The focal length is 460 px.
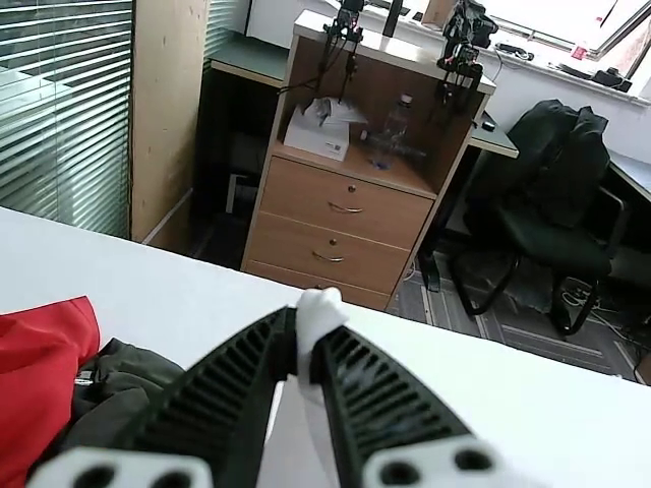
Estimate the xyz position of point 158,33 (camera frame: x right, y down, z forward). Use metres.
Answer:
(-0.401, -0.507, 1.109)

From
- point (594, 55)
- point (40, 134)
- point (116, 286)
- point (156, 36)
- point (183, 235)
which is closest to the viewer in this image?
point (116, 286)

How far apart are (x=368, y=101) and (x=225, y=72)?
2.157 ft

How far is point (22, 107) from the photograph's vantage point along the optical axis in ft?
2.417

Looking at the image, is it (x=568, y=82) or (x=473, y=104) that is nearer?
(x=473, y=104)

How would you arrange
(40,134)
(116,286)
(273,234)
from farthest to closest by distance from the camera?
(273,234) → (40,134) → (116,286)

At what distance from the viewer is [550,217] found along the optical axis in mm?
1993

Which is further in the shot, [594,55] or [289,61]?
[594,55]

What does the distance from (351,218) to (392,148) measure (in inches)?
9.42

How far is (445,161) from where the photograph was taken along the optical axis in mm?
1314

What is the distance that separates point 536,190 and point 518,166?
5.90 inches

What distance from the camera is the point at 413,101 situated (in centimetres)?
136.2

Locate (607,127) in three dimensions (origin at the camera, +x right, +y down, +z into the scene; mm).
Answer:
(1286, -529, 2097)

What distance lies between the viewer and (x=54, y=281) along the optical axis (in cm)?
52.8

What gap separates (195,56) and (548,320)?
69.33 inches

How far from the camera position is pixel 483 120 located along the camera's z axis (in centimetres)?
185.0

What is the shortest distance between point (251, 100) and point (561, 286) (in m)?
1.672

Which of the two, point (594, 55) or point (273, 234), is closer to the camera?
point (273, 234)

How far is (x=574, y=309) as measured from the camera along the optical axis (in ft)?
7.013

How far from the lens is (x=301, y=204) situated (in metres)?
1.342

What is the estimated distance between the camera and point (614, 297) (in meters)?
2.262

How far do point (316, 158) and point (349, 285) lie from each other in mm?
425

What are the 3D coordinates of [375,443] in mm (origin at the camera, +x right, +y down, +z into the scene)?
(9, 35, 81)
